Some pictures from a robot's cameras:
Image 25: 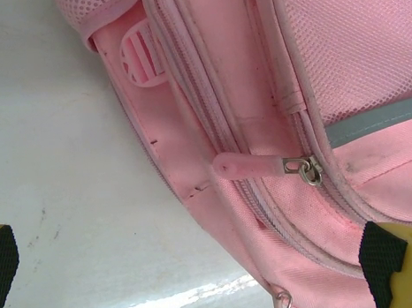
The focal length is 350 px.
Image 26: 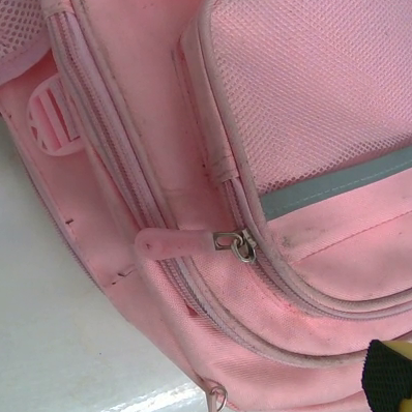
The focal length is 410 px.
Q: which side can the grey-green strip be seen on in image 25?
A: right
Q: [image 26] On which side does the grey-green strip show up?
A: right
